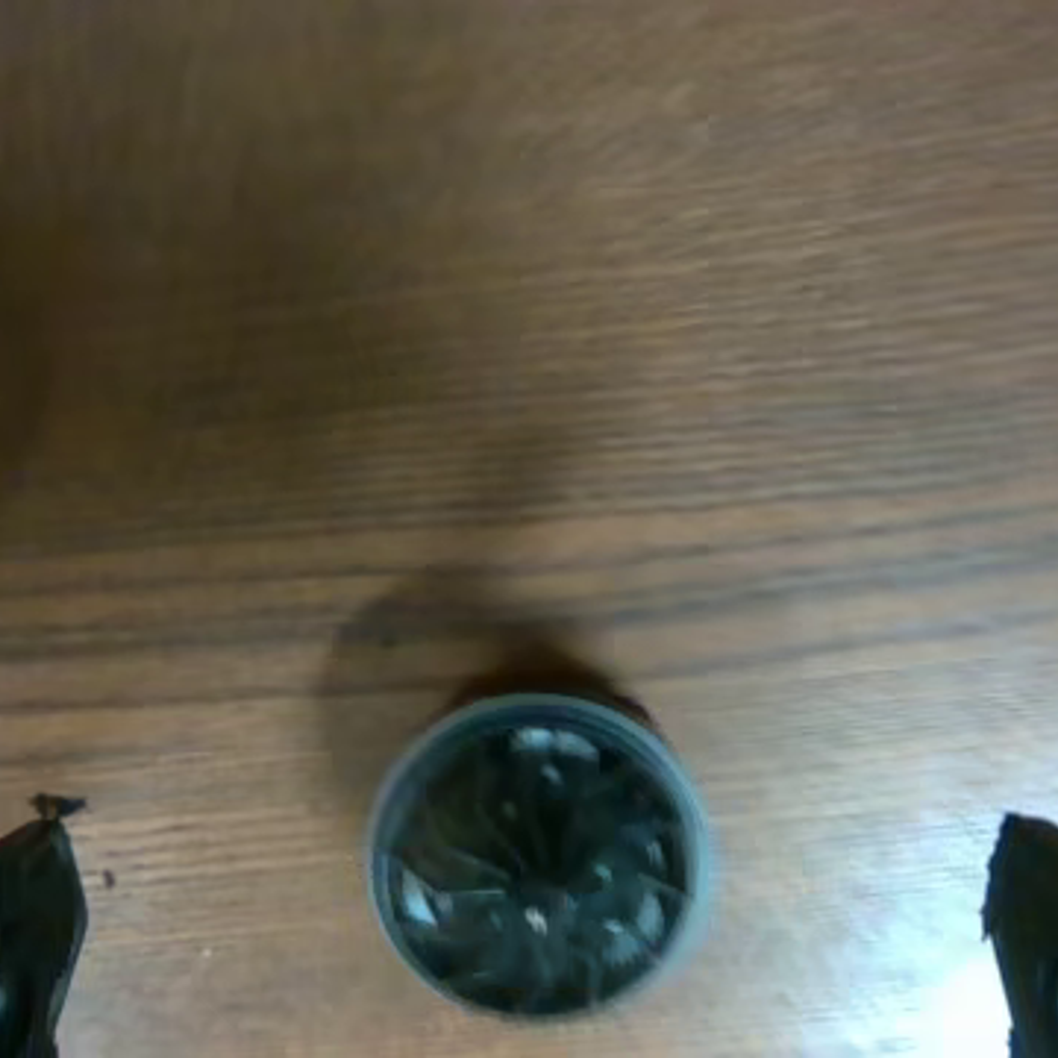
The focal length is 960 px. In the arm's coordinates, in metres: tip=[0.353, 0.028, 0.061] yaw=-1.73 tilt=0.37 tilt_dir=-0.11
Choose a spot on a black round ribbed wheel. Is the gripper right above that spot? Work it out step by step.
Black round ribbed wheel: at (536, 827)
Spot straight below the gripper: (518, 740)
Offset right in the picture ~ 0.002 m
Offset up in the picture ~ -0.013 m
Picture right, in the arm's axes = (cos(yaw), sin(yaw)) = (cos(-1.73), sin(-1.73)) = (-0.159, -0.987)
Picture up, in the arm's axes = (-sin(yaw), cos(yaw)) = (0.987, -0.159)
Move = offset right * picture right + offset up * picture up = 0.002 * (-0.159, -0.987) + (-0.013) * (0.987, -0.159) = (-0.013, 0.000) m
New position = tip + move = (0.353, 0.028) + (-0.013, 0.000) = (0.340, 0.028) m
Distance to move = sqrt((-0.013)**2 + 0.000**2) = 0.013 m
Lined up (within 0.02 m)? 0.013 < 0.02, so yes
